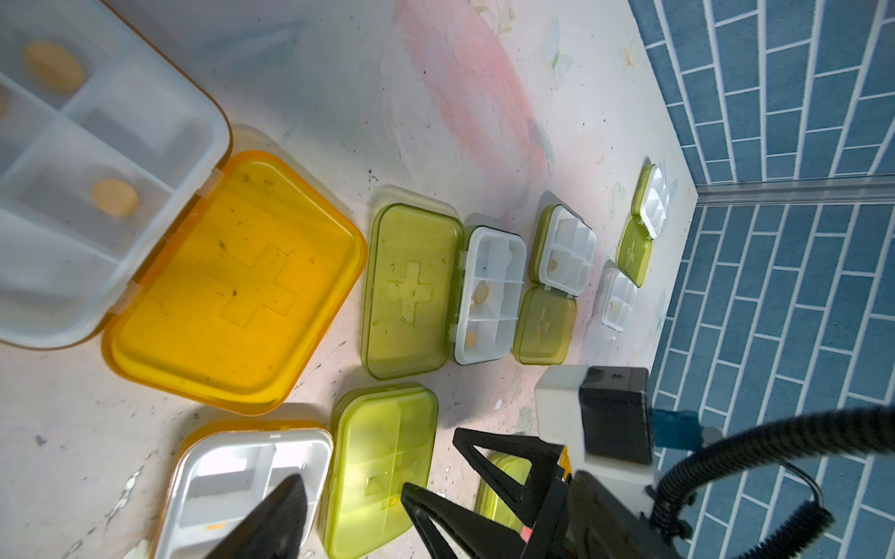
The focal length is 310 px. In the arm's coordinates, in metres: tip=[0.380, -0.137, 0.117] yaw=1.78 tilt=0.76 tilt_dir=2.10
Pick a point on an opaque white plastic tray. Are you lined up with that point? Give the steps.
Opaque white plastic tray: pixel (495, 253)
Spot straight below the gripper: (309, 363)
Error right in the picture ≈ 0.133 m
Error up in the picture ≈ 0.046 m
Picture right, in the arm's axes = (cos(yaw), sin(yaw)) = (cos(1.78), sin(1.78)) = (-0.208, 0.978)
Picture up, in the arm's axes = (-sin(yaw), cos(yaw)) = (-0.978, -0.208)
Move = error right × picture right + error up × picture up = 0.133 × (-0.208, 0.978) + 0.046 × (-0.978, -0.208) = (-0.073, 0.121) m
Target = tip + move = (0.380, -0.137) + (-0.073, 0.121) = (0.307, -0.016) m
Length of the move = √((-0.073)² + 0.121²) = 0.141 m
Lined up (within 0.02 m)? 0.141 ≥ 0.02, so no
